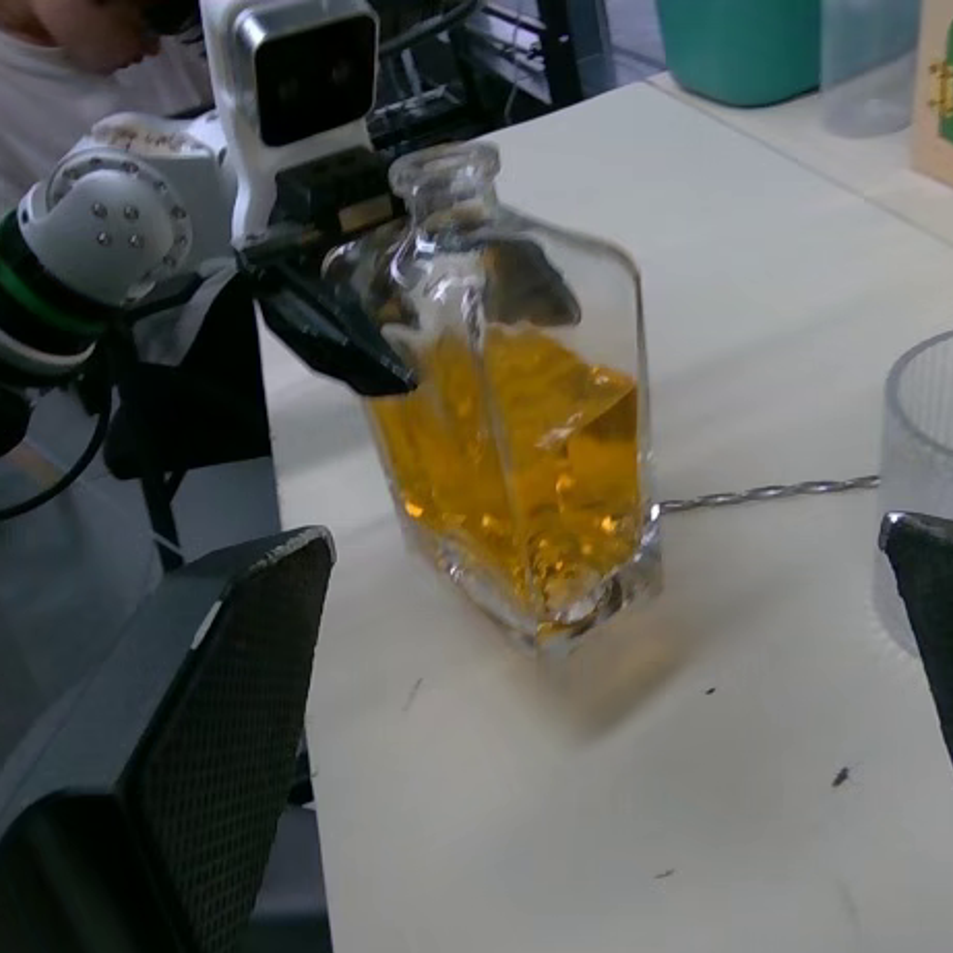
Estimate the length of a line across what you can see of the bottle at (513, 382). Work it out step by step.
Physical size ≈ 16.2 cm
Edges: (442, 147), (589, 630)
Apparent size = √((589 - 442)² + (630 - 147)²) = 505 px
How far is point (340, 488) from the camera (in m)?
0.41
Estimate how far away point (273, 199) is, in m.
0.28
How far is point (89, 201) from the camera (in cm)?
30.8
